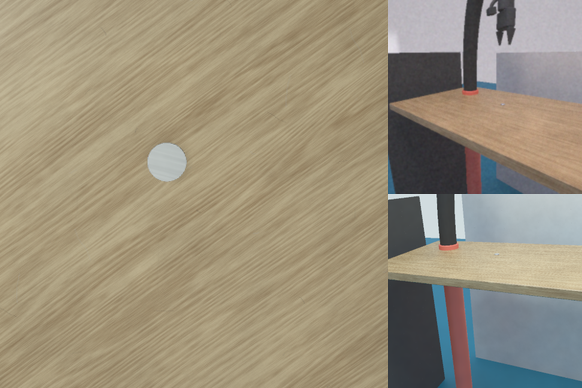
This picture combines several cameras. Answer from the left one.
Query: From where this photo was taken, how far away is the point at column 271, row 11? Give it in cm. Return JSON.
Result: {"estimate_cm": 33.8}
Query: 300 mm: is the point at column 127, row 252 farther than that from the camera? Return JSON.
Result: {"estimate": true}
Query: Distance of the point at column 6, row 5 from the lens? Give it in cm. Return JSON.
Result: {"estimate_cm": 33.5}
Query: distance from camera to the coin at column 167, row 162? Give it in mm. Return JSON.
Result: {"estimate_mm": 348}
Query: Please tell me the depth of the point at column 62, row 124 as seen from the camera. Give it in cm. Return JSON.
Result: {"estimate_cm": 34.6}
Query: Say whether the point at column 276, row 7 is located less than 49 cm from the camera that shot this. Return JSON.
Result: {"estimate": true}
